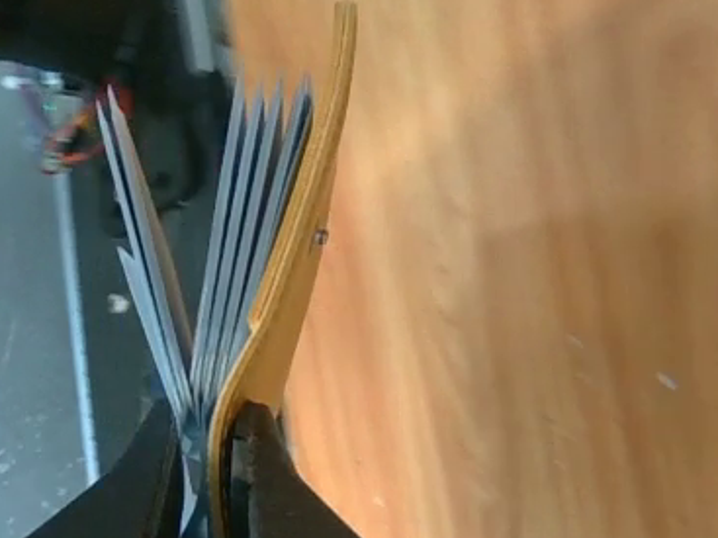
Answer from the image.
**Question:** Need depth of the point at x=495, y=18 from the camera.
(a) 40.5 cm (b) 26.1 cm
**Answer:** b

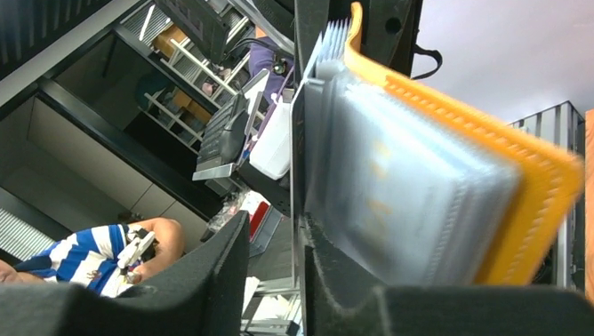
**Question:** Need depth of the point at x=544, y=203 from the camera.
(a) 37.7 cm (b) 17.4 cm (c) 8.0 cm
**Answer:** c

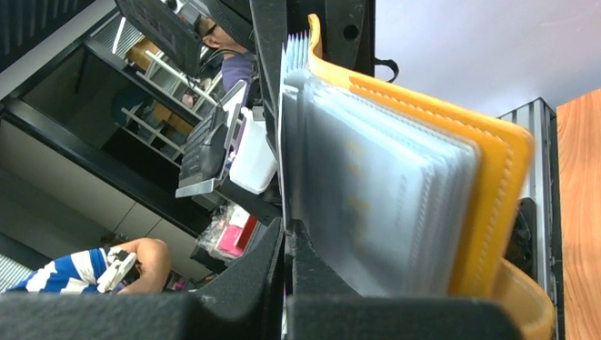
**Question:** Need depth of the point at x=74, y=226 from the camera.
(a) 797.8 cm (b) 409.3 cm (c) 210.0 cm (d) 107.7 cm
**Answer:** b

